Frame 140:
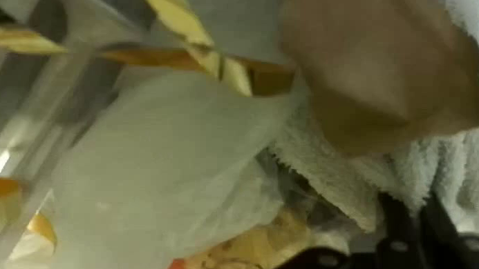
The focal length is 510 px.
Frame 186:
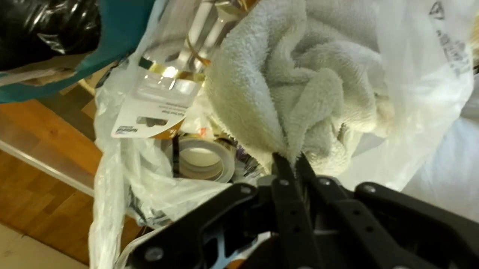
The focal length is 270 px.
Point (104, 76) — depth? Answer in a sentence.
Its depth is about 21.7cm.
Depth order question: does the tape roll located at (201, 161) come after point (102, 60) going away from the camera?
Yes.
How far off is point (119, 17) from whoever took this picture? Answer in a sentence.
The camera is 17.6cm from point (119, 17).
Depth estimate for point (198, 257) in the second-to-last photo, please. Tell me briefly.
Estimated at 23.0cm.
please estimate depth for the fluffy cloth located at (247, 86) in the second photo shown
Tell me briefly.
14.8cm or so.
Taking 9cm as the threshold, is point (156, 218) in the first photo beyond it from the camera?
Yes.
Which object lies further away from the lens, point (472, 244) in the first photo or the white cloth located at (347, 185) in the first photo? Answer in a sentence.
The white cloth located at (347, 185) in the first photo is farther.
